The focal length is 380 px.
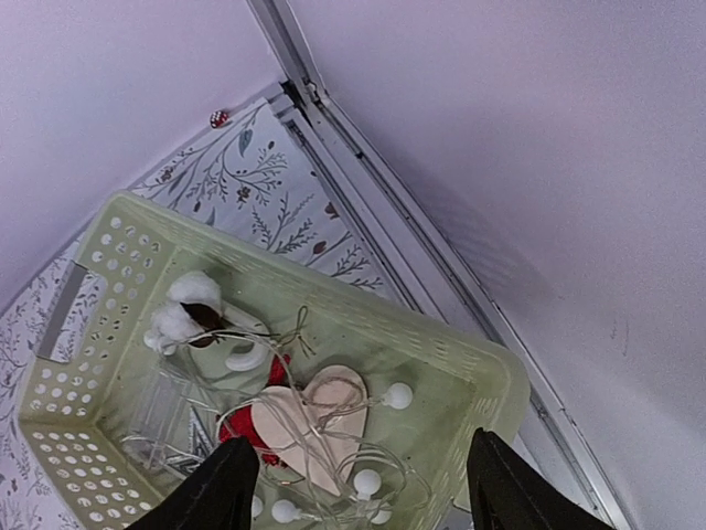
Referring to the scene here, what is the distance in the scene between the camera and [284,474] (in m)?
0.22

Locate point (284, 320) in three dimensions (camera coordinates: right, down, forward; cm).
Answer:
(-4.9, 4.0, 25.7)

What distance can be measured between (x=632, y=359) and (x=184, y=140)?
426 mm

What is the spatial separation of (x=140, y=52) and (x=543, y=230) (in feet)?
1.19

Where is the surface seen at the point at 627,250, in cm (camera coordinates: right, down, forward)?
(8.5, -0.4, 9.7)

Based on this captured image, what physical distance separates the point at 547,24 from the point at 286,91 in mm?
346

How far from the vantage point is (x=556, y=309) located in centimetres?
17.1

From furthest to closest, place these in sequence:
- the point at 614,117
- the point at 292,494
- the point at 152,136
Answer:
1. the point at 152,136
2. the point at 292,494
3. the point at 614,117

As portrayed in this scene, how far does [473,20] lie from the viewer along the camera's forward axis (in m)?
0.10

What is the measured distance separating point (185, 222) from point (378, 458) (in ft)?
0.60

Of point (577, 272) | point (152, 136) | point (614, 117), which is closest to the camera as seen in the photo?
point (614, 117)

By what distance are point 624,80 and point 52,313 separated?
0.33 metres

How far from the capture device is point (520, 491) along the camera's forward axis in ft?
0.21

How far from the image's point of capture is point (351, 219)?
0.28 metres

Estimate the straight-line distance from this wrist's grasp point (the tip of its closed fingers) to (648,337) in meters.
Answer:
0.11

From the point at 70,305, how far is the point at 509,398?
0.29 m

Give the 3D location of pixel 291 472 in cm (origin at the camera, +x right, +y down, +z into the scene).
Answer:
(-4.1, 13.6, 21.7)

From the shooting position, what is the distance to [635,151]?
7.3 centimetres

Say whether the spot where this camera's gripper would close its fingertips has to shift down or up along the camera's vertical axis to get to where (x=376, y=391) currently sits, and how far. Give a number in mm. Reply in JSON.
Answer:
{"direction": "down", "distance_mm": 27}

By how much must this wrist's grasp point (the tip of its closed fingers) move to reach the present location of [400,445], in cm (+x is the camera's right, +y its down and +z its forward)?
(2.6, 5.8, 11.5)

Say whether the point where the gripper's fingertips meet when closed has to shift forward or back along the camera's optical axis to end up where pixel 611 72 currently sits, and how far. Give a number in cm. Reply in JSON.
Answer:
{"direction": "back", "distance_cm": 2.7}

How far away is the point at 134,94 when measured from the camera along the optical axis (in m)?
0.31

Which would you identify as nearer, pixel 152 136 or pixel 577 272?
pixel 577 272

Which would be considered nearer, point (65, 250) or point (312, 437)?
point (312, 437)

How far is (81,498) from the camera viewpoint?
0.17 metres

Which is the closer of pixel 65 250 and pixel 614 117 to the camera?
pixel 614 117

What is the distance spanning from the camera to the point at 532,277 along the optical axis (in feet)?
0.60
